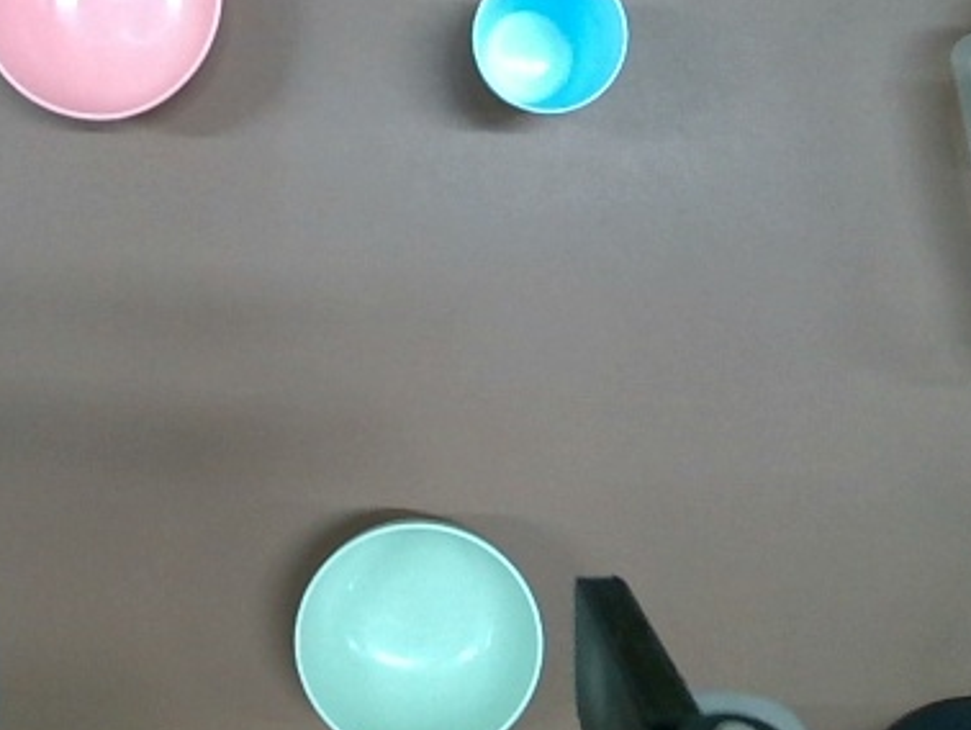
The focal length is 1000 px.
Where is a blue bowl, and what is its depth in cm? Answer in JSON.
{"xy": [553, 26], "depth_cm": 56.1}
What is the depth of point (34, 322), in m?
0.591
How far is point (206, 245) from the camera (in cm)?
58.6
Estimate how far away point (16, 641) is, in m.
0.598
